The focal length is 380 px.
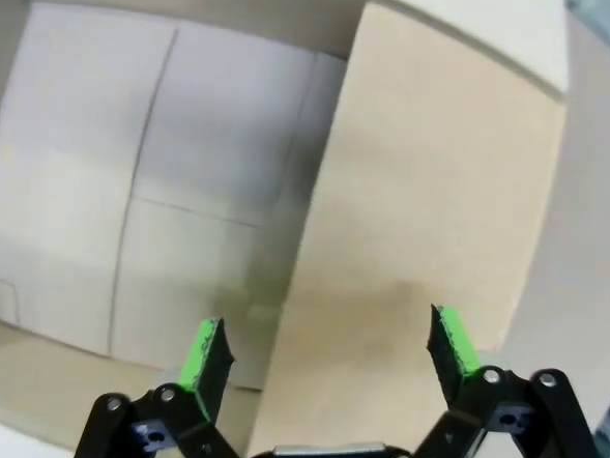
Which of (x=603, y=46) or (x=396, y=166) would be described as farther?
(x=603, y=46)

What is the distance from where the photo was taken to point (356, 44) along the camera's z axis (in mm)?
140

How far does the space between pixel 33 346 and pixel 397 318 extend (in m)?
0.26

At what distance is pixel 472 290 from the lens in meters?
0.17

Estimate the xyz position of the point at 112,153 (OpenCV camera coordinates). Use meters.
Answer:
(-0.128, -0.050, 0.226)

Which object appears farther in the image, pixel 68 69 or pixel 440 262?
pixel 68 69

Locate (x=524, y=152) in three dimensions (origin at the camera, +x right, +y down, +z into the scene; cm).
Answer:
(10.8, -3.8, 16.3)

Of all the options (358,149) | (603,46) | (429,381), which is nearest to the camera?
(358,149)

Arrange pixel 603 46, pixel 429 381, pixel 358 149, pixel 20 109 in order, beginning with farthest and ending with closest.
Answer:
1. pixel 603 46
2. pixel 20 109
3. pixel 429 381
4. pixel 358 149

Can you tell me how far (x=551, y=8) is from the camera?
160 mm

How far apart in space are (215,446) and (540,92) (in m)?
0.20

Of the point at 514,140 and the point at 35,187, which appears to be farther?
the point at 35,187

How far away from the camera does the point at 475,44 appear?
5.91 inches

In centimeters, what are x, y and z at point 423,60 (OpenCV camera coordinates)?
(5.0, -7.3, 14.6)

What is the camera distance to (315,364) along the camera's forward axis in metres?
0.16

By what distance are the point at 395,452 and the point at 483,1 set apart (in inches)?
7.58

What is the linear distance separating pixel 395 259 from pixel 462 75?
3.50 inches

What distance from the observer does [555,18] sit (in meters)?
0.16

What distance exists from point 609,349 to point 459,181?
1.349 feet

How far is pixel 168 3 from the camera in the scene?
0.20 m

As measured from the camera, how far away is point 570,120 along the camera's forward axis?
0.28 m

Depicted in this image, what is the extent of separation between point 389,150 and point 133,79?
177 millimetres

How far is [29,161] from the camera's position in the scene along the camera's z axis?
215mm
